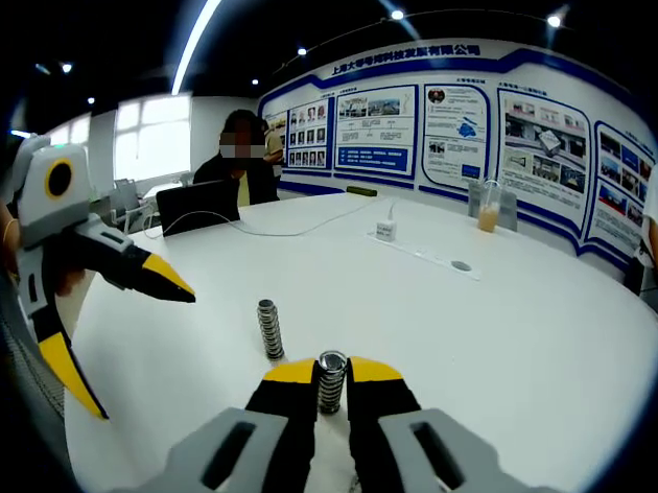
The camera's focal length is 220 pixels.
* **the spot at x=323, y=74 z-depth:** 253.8 centimeters
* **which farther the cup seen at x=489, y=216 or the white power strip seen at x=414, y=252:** The cup
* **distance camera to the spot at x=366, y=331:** 20.6 centimeters
